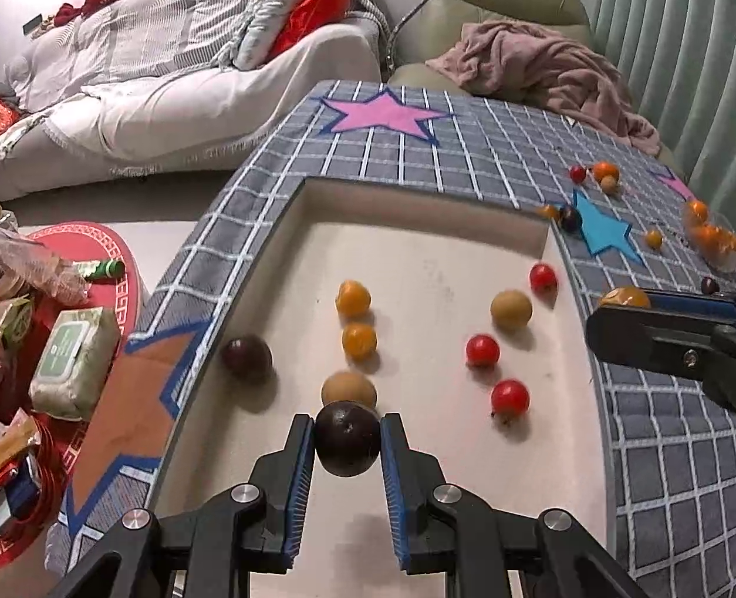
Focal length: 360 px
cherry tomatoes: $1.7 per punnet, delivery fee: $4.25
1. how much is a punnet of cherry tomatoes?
$1.7
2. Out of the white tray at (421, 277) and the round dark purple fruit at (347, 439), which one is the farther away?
white tray
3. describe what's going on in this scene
a gripper is holding a round, dark purple fruit over a shallow, pale tray with small red, orange, brown and dark fruits in it. the tray sits on a grey checked cloth with colourful stars, and more fruit is scattered to the right. behind it are a covered sofa, a greenish chair with a blanket on it and a pale green curtain.
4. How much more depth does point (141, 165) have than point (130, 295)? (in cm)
59.9
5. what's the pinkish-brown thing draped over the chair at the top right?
a crumpled blanket or towel
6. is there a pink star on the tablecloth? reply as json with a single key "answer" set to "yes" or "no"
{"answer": "yes"}
